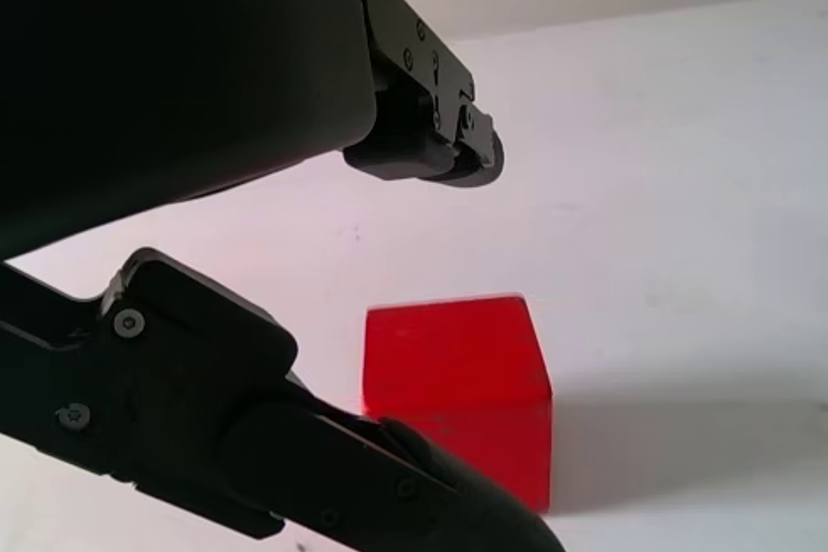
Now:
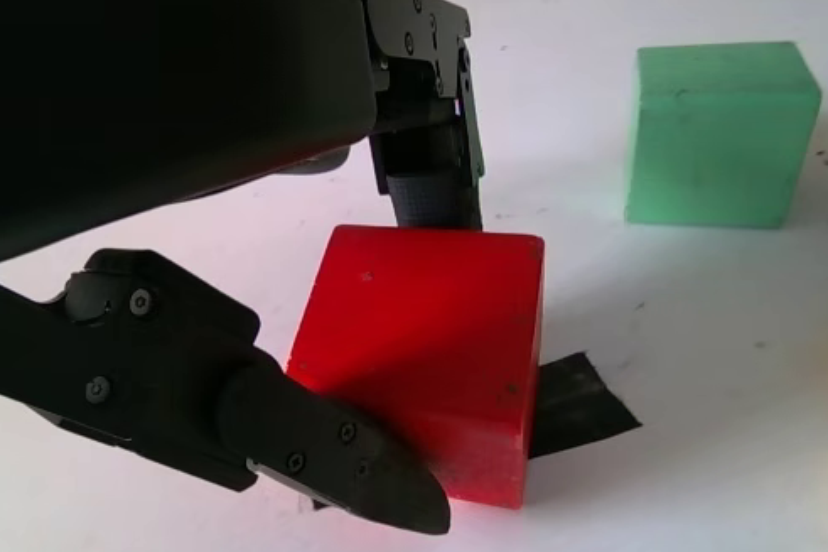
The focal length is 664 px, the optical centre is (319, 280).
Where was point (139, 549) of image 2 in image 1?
[724, 512]
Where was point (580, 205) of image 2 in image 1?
out of view
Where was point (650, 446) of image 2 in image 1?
out of view
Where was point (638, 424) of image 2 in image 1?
out of view
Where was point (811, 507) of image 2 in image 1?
out of view
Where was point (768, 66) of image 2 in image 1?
out of view
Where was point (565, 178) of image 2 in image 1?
out of view
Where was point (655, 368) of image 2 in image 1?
out of view
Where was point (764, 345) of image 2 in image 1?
out of view
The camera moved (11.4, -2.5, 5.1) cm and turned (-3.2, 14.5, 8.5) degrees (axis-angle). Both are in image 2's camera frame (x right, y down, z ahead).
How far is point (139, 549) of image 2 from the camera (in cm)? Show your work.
Same point in image 1: (724, 512)
Lens distortion: small
Without the rotation = (724, 512) rotated by (3.2, -14.5, -8.5) degrees = (539, 405)
Shift in x = 539 - 139 = 400 px
Pixels from centre = 539 - 319 = 220 px
Depth = (focal length * move right - pixels from centre * move ahead) / shift = (664 * 11.4 - 220 * 5.1) / 400 = (7569.6 - 1122) / 400 = 6447.6 / 400 = 16.1 cm
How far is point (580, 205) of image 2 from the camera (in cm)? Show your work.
Same point in image 1: out of view, so can't triangulate
Depth ≈ 22.2 cm
